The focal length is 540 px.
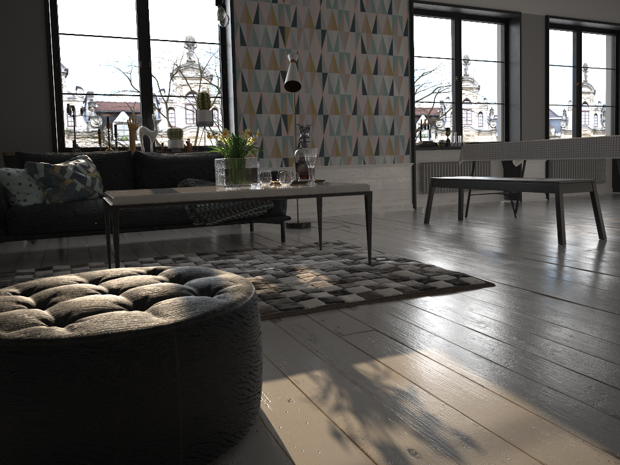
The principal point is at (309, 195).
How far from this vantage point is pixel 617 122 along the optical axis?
859cm

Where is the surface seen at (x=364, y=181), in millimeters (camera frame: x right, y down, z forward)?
(668, -170, 6530)

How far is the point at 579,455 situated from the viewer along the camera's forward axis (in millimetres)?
1161

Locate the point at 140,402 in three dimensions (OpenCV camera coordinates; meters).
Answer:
(-0.32, 0.39, 1.02)

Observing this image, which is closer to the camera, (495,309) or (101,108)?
(495,309)

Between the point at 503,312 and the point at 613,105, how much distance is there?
7.77m

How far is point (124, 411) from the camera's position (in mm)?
1010

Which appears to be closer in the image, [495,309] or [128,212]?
[495,309]

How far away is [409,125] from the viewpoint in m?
6.76

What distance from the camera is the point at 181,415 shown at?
3.50ft

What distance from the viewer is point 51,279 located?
1471 mm

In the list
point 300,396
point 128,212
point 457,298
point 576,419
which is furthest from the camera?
point 128,212

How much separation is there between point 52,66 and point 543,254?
455 centimetres

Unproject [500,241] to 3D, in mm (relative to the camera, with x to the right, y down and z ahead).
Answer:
(1452, 351, 4084)

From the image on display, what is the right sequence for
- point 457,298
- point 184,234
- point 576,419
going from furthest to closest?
point 184,234
point 457,298
point 576,419

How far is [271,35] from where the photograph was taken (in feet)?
19.6

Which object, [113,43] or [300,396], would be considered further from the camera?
[113,43]

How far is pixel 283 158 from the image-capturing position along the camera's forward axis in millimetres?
6095

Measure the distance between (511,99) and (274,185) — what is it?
541 cm

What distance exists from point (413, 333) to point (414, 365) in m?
0.32

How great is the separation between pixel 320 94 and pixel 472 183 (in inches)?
89.0

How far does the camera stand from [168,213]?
154 inches

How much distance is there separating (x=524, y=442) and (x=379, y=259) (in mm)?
2149
